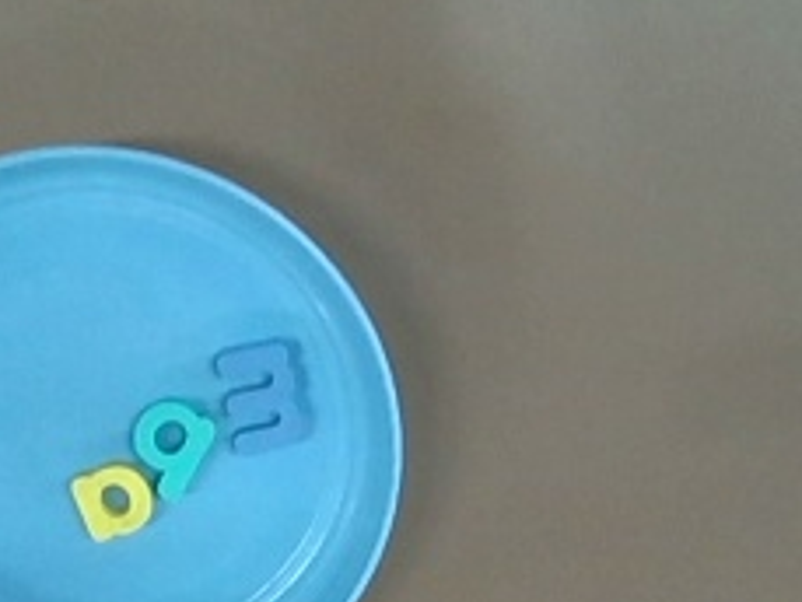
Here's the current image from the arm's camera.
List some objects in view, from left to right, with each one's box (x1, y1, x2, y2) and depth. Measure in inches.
yellow letter: [70, 462, 154, 542], 18.3 in
blue letter: [214, 340, 312, 455], 17.8 in

